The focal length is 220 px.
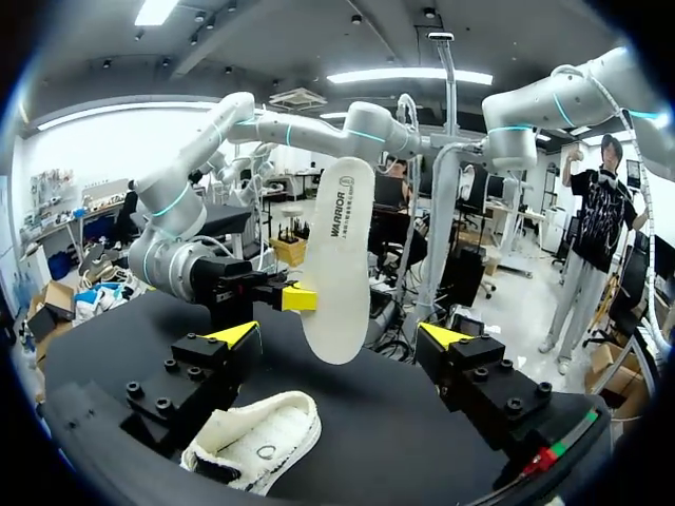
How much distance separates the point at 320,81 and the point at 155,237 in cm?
538.8

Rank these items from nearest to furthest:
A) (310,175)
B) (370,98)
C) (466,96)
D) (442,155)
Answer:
1. (442,155)
2. (466,96)
3. (370,98)
4. (310,175)

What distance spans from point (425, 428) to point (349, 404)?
4.74 inches

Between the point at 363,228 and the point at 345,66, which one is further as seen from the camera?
the point at 345,66

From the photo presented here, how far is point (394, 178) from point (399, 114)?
0.672 m

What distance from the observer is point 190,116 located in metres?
3.207

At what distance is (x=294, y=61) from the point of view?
3.277 metres

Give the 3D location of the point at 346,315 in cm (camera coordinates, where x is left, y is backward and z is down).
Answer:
(-0.8, -24.6, 7.8)

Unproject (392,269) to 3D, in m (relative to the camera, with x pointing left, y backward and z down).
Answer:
(-0.514, -2.108, 0.212)

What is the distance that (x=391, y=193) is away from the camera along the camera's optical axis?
4.890 feet

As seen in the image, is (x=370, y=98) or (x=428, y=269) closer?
(x=428, y=269)

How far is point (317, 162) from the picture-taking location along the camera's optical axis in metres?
6.463

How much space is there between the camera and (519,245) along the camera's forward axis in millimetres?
3293

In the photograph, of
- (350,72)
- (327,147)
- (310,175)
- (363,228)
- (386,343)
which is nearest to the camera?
(363,228)

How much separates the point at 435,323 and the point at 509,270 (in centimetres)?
227.6

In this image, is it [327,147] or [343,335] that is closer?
[343,335]

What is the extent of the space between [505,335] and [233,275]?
6.413 ft

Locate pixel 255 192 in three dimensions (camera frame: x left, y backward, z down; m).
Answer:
(0.727, -1.802, -0.478)

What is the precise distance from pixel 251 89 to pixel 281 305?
219.12 inches

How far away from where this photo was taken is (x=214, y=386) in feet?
0.184

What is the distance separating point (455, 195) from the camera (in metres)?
0.869

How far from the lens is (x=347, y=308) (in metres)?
0.246

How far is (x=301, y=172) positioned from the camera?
603.9 centimetres
